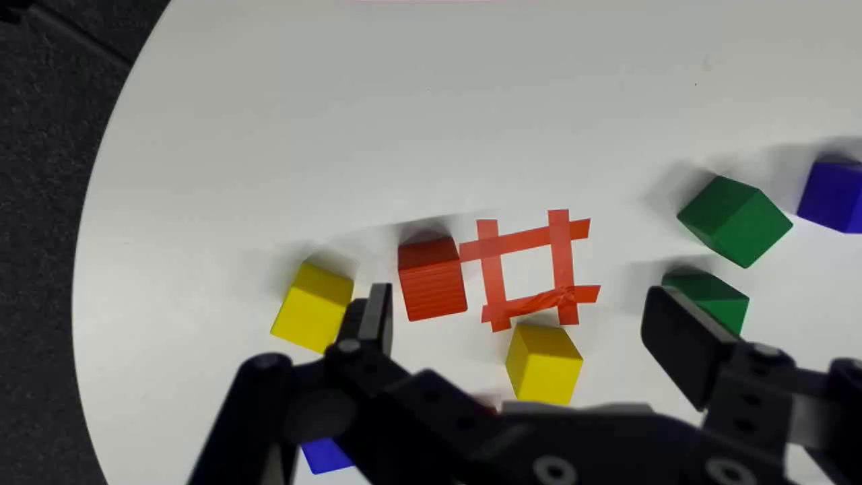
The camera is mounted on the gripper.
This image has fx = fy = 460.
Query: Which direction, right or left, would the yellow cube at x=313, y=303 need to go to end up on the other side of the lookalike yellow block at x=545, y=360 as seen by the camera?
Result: Right
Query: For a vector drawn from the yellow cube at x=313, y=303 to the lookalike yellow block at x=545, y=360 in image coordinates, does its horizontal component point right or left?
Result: Right
